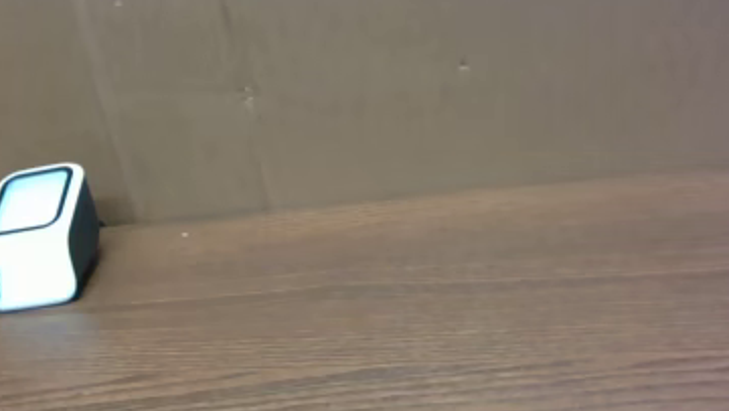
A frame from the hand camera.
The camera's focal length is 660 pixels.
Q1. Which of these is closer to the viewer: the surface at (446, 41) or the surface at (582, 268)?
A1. Should be the surface at (582, 268).

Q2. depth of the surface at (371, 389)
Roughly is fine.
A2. The surface at (371, 389) sits about 39 cm away.

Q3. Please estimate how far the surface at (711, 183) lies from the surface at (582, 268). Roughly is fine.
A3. My estimate is 17 cm.

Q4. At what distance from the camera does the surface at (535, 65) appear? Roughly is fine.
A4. I'd say 59 cm.

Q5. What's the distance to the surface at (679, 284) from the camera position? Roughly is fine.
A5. Estimated at 46 cm.

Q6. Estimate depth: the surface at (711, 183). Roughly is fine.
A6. 59 cm, roughly.

